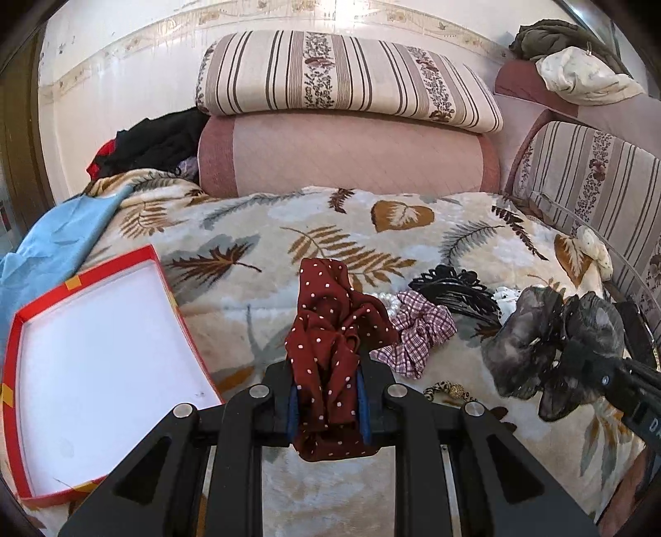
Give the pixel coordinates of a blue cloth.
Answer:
(54, 244)

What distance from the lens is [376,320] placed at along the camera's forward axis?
11.8 cm

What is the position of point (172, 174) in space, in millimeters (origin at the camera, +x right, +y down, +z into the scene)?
(-370, -241, 484)

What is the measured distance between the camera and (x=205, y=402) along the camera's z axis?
160 millimetres

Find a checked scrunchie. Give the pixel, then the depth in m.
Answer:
[417, 331], 0.204 m

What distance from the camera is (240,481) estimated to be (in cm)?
4.1

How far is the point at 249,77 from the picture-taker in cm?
37.2

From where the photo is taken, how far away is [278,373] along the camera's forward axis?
0.288ft

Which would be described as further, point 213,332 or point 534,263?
point 534,263

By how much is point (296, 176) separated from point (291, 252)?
0.27 meters

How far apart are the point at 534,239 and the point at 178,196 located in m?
0.77

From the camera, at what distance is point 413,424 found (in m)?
0.06

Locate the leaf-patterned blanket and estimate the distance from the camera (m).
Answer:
(256,231), 0.360 m

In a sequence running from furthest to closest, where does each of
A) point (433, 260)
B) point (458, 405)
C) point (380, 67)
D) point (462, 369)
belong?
point (380, 67) > point (433, 260) > point (462, 369) > point (458, 405)

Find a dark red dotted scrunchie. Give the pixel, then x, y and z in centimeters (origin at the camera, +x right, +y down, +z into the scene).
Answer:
[331,331], at (0.1, 2.3, 10.4)

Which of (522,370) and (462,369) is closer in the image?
(522,370)

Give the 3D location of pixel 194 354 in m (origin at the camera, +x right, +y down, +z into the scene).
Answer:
(-0.114, 0.066, 0.187)

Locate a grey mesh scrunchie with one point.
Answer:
[525,343]

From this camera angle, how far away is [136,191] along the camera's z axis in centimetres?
43.4

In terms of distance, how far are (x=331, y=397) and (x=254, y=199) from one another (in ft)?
1.45

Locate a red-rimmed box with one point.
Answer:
[89, 364]

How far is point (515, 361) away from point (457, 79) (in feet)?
2.23

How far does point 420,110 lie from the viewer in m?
0.43
